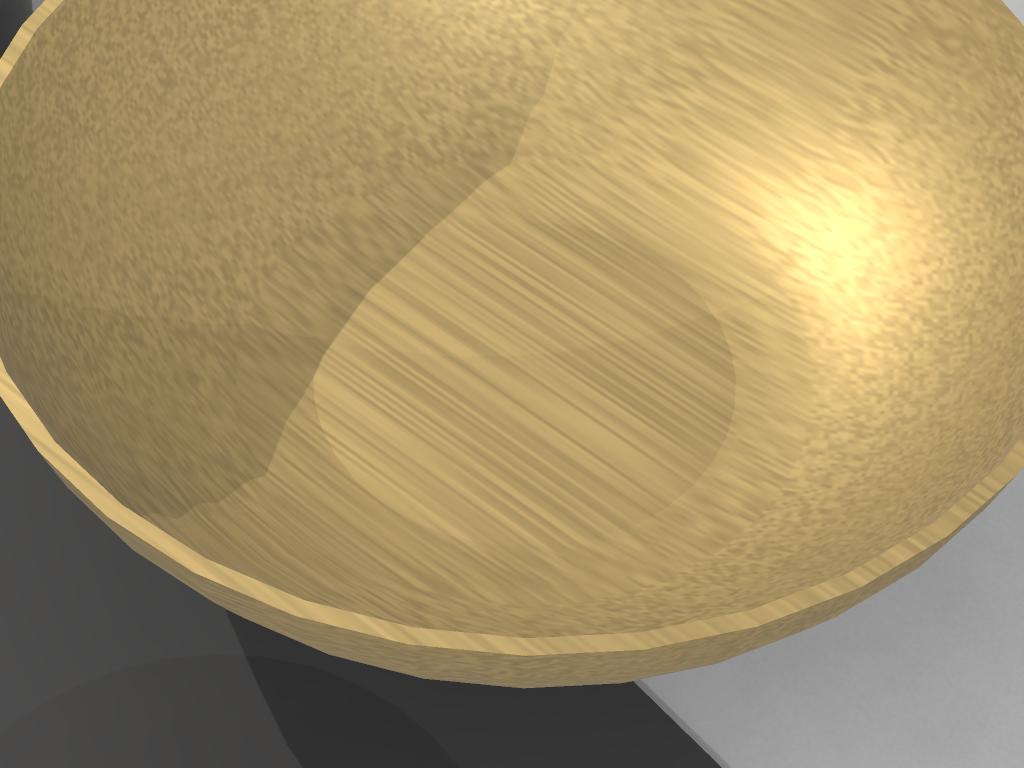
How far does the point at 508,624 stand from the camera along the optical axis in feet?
1.27

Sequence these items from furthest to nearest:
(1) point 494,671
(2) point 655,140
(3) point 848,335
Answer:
1. (2) point 655,140
2. (3) point 848,335
3. (1) point 494,671

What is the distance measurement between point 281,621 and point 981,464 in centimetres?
12.0

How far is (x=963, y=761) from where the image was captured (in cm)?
38.9

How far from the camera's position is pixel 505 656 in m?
0.33

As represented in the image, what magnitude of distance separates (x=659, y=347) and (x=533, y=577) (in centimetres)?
6.0

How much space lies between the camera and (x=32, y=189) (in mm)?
408

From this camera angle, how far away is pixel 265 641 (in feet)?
1.31

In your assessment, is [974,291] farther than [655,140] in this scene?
No

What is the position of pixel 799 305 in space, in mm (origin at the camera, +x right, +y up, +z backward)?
(56, 15, -442)

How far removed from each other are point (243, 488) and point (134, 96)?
0.08 meters

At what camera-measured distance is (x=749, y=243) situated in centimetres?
45.2

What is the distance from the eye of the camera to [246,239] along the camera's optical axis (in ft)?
1.46

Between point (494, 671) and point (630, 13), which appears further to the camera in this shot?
point (630, 13)

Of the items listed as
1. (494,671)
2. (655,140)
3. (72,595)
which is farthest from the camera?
(655,140)

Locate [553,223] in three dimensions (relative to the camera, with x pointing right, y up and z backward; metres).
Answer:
(0.008, 0.032, -0.459)

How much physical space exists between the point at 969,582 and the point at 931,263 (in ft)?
0.20

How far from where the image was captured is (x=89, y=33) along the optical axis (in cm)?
42.4

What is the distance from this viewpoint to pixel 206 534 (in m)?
0.39

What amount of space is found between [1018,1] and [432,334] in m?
0.17

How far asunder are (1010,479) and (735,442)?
0.08m

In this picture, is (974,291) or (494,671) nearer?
(494,671)

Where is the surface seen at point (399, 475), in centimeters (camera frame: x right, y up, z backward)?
(-2.1, -1.7, -41.7)
